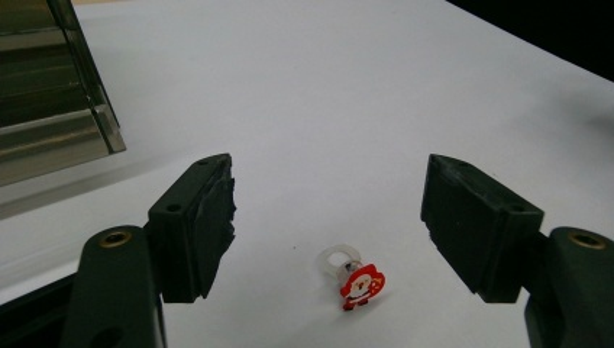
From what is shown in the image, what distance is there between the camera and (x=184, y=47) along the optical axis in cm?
29.4

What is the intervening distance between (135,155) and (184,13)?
8.39 inches

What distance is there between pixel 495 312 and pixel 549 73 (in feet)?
1.12

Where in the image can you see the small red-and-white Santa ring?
[355,279]

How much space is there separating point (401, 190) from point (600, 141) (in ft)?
0.74

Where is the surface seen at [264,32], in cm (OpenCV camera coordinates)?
(-4.6, -15.1, 33.5)

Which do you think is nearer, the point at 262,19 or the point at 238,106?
the point at 238,106

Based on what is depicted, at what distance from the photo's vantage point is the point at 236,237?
0.17 metres

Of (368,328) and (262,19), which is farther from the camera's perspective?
(262,19)

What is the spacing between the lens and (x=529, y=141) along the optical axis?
0.27 meters

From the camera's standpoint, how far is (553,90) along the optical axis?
345 mm

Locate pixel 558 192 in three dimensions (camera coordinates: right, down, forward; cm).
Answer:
(19.0, 1.3, 23.5)

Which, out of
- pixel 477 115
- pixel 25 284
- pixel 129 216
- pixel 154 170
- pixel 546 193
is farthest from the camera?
pixel 477 115

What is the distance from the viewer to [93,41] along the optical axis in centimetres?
27.9

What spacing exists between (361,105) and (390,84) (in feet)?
0.17

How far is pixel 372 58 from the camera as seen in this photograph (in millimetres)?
333

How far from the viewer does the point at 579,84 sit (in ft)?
1.19

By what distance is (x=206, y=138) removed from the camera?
0.22 metres
